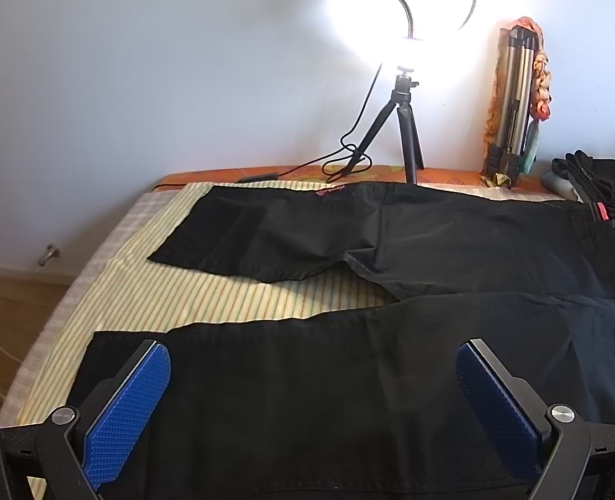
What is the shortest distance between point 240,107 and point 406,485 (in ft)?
1.905

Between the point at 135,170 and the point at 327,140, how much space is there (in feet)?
1.280

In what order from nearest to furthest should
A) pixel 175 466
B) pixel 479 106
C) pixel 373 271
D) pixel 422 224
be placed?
pixel 175 466
pixel 373 271
pixel 422 224
pixel 479 106

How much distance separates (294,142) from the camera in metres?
0.588

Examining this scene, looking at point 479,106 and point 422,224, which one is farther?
point 479,106

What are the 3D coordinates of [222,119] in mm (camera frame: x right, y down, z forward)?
(-152, -232, 569)

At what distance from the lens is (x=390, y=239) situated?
392 millimetres

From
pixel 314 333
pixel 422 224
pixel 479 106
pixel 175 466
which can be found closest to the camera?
pixel 175 466

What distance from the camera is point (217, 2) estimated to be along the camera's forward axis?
1.474ft

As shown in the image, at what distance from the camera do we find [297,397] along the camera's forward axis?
0.230 meters

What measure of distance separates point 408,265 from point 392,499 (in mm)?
239

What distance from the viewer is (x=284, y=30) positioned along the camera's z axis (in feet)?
1.566

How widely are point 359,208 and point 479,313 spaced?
0.215 meters

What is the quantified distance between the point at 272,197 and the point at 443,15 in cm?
38.3

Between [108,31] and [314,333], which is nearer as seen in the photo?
[314,333]

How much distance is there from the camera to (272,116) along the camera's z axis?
0.563 metres

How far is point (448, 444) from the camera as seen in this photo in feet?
0.600

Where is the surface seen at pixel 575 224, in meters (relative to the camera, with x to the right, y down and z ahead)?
(0.398, -0.038, 0.395)

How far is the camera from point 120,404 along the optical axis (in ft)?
0.252

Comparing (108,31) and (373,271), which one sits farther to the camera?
(108,31)

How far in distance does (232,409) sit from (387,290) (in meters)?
0.174

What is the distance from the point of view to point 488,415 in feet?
0.263

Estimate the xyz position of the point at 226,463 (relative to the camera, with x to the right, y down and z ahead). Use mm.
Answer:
(-54, 138, 187)
